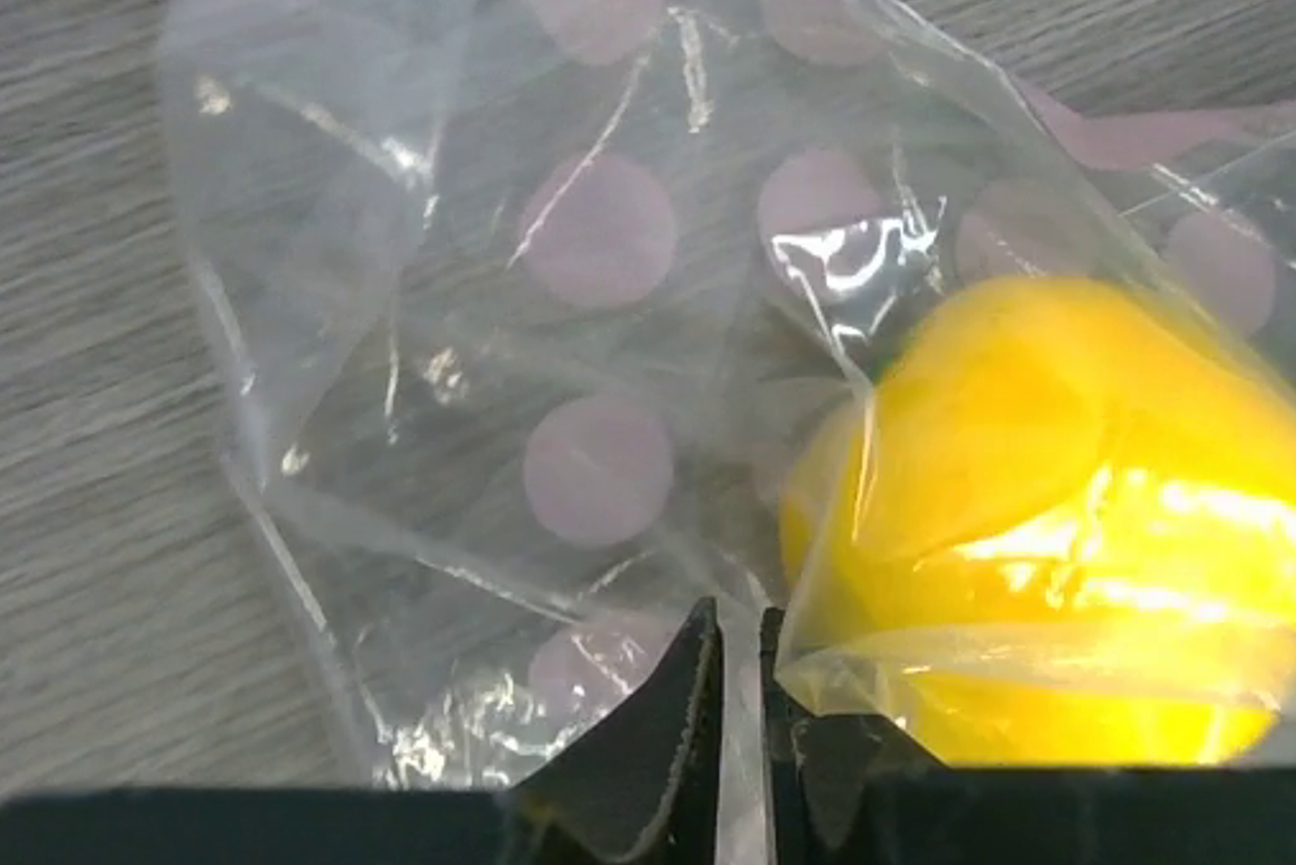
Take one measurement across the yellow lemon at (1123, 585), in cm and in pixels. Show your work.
Actual size ≈ 7.3 cm
Edge pixels: (876, 391), (1273, 703)
Size in the image = sqrt((1273 - 876)^2 + (703 - 391)^2) = 505 px
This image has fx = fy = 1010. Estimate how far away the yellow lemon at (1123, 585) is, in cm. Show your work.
Depth = focal length * actual size / size in the image = 1010 * 7.3 / 505 = 14.6 cm
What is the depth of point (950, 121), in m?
0.179
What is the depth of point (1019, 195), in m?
0.185
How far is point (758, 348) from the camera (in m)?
0.176
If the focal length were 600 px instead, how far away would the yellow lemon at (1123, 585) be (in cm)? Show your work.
Depth = focal length * actual size / size in the image = 600 * 7.3 / 505 = 8.7 cm
